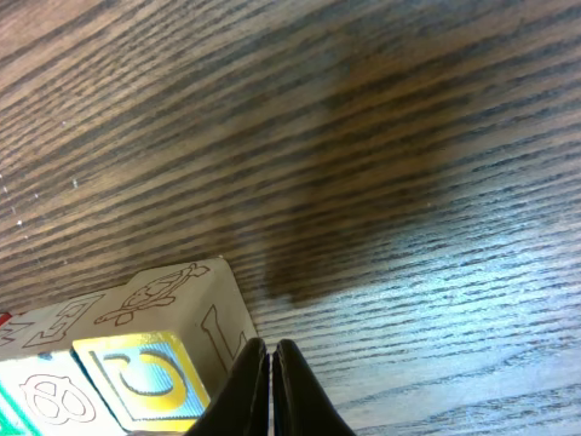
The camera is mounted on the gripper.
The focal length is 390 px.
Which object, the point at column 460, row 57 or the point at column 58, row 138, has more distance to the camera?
the point at column 58, row 138
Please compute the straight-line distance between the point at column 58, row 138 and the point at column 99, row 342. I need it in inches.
approx. 2.2 in
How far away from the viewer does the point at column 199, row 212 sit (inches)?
approx. 4.0 in
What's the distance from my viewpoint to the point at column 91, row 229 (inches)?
approx. 4.4 in
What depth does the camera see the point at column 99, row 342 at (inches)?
approx. 3.3 in
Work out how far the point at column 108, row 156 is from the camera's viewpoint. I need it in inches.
approx. 3.9 in
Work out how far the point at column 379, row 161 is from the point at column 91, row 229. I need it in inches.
approx. 3.3 in
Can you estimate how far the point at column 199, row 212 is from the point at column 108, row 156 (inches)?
approx. 1.1 in
